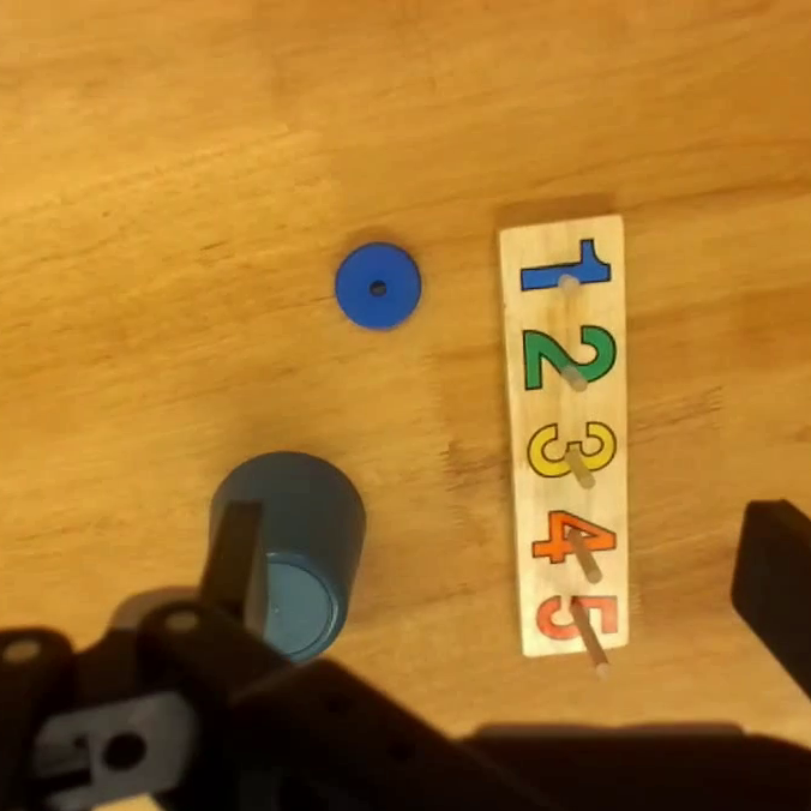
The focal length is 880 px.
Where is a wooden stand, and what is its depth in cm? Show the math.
Pixel: (563, 407)
Edges: (510, 442), (628, 439)
Size in the image = √((628 − 510)² + (442 − 439)²) = 118 px
Physical size ≈ 5.6 cm
Distance from the camera = focal length × physical size ÷ size in the image = 880 × 5.6 ÷ 118 = 41.8 cm
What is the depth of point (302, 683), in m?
0.09
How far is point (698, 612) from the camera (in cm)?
45.0
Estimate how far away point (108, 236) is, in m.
0.39
